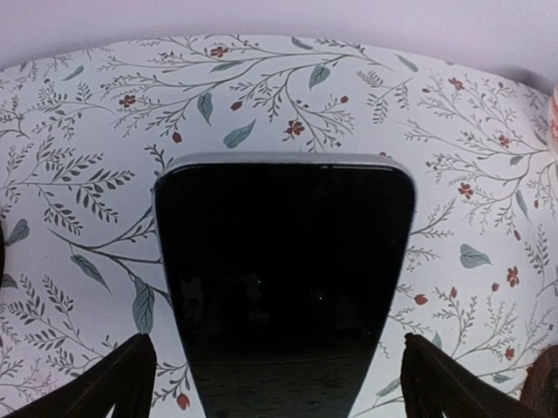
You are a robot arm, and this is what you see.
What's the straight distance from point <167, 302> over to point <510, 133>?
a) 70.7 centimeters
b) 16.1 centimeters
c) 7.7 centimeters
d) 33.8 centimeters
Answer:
d
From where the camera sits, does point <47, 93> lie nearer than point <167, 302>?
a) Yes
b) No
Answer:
b
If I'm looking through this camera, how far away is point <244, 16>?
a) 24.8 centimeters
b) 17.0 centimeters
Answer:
a
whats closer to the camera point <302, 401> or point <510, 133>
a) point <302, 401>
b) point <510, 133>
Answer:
a
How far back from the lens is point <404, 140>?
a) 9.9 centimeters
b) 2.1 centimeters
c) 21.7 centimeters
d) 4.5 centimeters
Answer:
c
